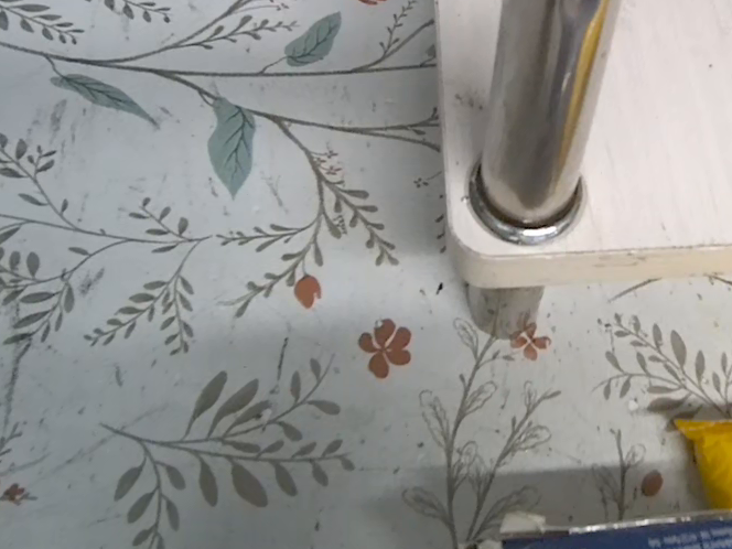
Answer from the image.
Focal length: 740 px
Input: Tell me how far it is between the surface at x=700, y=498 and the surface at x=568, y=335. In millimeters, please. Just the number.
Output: 62
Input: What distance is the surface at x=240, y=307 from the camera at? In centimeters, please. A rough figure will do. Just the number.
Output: 25
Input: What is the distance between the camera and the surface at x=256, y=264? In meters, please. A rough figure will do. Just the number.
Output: 0.26
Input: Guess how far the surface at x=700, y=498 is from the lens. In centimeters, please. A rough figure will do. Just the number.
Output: 21
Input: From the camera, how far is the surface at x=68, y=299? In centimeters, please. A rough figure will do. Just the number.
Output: 26
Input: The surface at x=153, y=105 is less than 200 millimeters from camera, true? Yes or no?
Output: No
